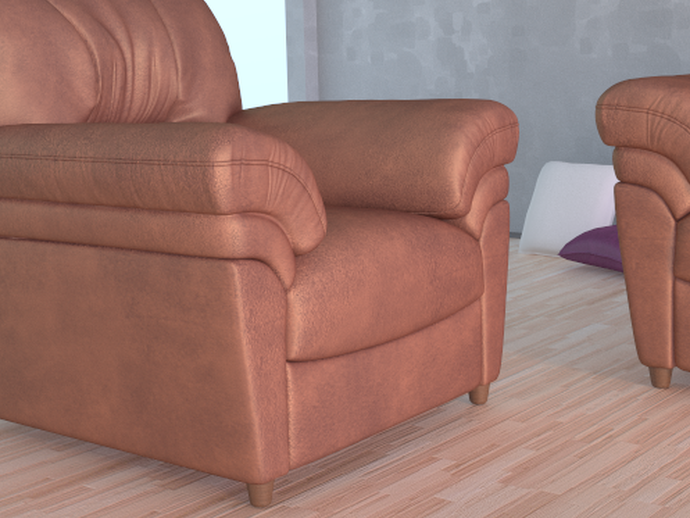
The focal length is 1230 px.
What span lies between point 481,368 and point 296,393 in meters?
0.61

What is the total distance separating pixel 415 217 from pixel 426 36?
2679 mm

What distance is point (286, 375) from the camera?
201cm

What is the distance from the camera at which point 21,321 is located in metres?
2.22

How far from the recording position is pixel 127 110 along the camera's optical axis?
8.45 ft

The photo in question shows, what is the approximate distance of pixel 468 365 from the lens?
2.47 metres

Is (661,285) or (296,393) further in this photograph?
(661,285)

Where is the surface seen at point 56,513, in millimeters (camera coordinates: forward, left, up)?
(2005, 470, -413)

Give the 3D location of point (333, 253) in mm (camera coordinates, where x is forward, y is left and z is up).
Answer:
(2094, 20, 10)

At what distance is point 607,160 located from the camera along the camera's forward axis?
4534 mm

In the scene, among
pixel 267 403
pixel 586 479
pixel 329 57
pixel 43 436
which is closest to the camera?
pixel 267 403

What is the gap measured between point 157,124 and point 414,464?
2.50 feet

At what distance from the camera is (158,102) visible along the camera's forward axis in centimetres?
263

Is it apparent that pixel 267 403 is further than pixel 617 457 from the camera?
No

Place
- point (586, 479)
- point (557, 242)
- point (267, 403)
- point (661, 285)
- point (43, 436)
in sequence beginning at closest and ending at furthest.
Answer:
point (267, 403), point (586, 479), point (43, 436), point (661, 285), point (557, 242)

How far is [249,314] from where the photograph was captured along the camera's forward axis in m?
1.91

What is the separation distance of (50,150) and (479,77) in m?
2.99

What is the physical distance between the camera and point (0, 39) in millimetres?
2300

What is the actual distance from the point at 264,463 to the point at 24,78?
0.90m

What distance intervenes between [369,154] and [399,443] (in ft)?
1.89

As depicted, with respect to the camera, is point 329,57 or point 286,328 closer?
point 286,328

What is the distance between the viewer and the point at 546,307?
139 inches

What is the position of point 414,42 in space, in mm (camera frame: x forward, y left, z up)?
(4943, -279, 871)
